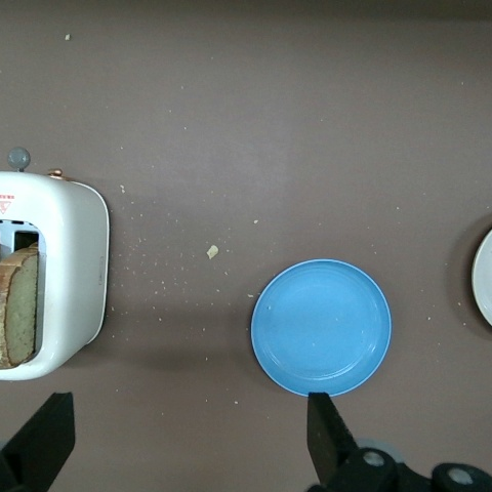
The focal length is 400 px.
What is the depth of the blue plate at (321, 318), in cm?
56.3
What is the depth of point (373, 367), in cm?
56.0
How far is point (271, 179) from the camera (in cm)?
56.4
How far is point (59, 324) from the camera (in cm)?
41.6
